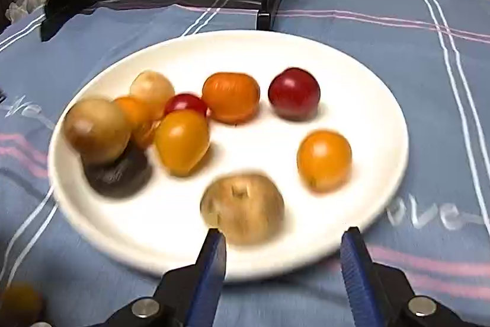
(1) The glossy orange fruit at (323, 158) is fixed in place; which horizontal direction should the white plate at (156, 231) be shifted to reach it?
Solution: right
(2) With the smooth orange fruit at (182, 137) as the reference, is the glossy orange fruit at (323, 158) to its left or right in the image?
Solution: right
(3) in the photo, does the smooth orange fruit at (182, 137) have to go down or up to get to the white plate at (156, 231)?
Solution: down
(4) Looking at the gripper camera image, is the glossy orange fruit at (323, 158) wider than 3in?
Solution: nope
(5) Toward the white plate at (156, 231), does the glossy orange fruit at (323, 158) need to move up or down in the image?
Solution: down
